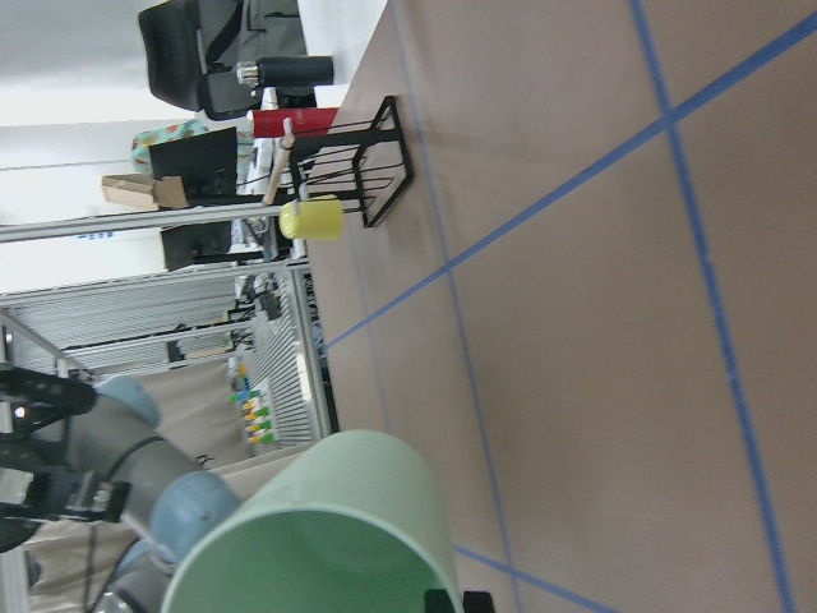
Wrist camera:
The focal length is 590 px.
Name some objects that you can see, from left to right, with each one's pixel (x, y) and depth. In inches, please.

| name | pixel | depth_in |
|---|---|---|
| yellow cup | [314, 219] | 37.4 |
| black wire rack | [368, 165] | 40.3 |

